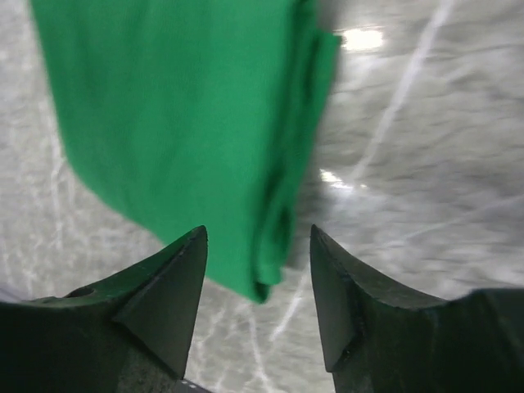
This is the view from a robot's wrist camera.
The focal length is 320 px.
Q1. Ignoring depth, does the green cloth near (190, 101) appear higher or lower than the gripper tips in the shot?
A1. Higher

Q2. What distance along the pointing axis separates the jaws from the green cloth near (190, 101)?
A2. About 0.08 m

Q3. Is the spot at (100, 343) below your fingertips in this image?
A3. Yes

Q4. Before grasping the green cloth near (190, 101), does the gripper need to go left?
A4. Yes

